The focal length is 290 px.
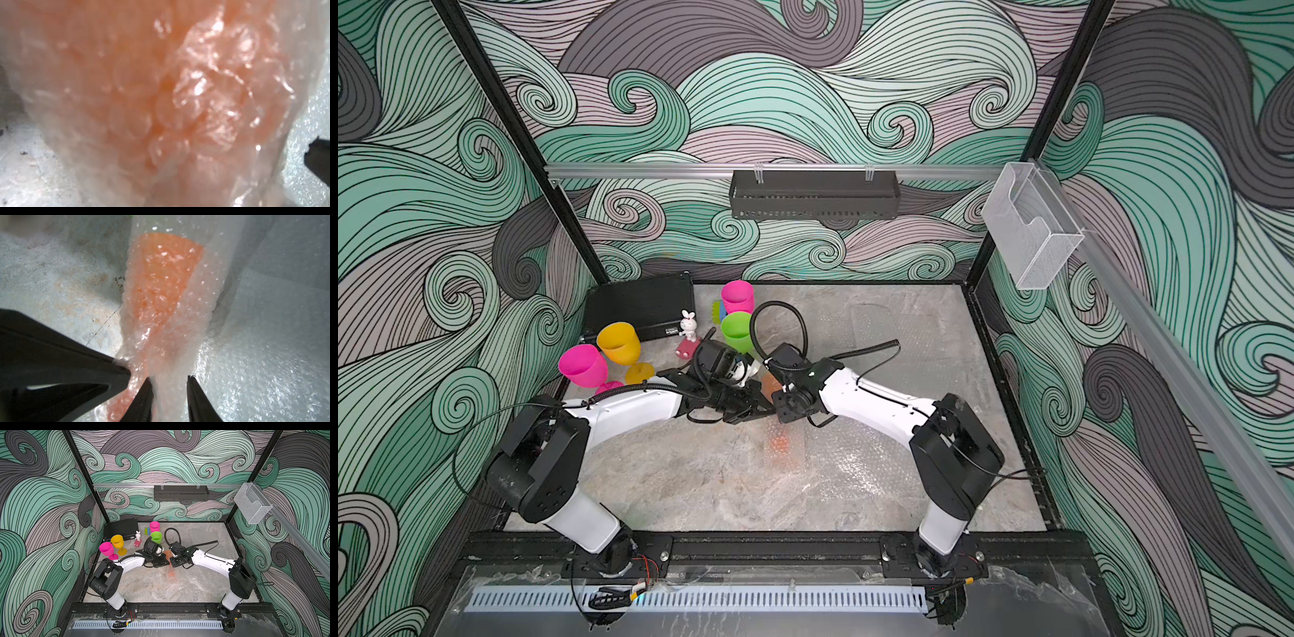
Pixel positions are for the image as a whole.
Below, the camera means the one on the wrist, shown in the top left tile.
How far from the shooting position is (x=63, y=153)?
5.44 inches

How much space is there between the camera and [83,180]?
0.15 meters

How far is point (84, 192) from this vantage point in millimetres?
149

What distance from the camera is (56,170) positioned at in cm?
13.9

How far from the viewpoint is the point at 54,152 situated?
5.38 inches
